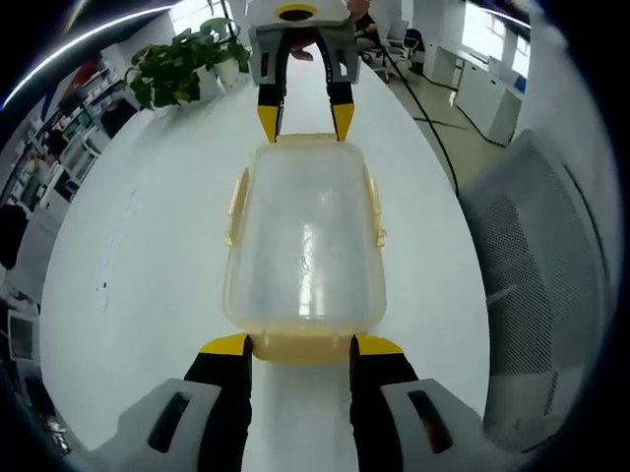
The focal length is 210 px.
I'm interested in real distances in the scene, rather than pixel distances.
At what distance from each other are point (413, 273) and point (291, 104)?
42.4 cm

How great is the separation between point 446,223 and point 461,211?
0.136 ft

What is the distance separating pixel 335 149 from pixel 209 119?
419 mm

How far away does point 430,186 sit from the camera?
0.27m

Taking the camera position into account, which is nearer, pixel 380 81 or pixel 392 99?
pixel 392 99

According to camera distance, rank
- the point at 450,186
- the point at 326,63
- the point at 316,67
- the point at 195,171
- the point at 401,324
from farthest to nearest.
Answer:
the point at 316,67
the point at 195,171
the point at 450,186
the point at 401,324
the point at 326,63

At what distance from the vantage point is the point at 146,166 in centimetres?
36.7

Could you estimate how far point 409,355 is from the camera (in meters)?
0.17

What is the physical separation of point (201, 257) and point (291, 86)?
50.6 centimetres

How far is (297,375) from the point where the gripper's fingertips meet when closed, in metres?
0.10

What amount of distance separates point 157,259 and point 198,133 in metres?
0.32

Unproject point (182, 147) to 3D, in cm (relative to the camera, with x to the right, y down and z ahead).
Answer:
(-28.4, -20.2, 37.3)

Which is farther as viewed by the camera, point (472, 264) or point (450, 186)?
point (450, 186)

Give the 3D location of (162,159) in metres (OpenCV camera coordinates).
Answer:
(-0.334, -0.178, 0.364)

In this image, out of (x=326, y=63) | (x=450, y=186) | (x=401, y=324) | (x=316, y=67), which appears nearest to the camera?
(x=326, y=63)

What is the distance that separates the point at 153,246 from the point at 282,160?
0.24 m

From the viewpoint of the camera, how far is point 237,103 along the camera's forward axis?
1.452 feet

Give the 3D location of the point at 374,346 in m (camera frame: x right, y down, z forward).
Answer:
(0.032, 0.053, 0.089)

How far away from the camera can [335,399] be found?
6.18 inches

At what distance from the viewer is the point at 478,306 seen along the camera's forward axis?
182 mm

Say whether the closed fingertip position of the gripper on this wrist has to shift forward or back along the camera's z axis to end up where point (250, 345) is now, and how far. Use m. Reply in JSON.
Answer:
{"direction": "back", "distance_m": 0.023}

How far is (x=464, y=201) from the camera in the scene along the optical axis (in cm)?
25.6

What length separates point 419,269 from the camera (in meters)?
0.21

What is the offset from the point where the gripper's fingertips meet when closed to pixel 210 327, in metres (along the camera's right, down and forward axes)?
(-0.109, 0.050, 0.075)

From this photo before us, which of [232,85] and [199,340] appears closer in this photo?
[199,340]

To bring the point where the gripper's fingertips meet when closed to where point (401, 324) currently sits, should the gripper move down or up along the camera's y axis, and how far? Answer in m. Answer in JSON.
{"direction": "down", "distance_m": 0.039}

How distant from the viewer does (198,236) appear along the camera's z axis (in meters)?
0.26
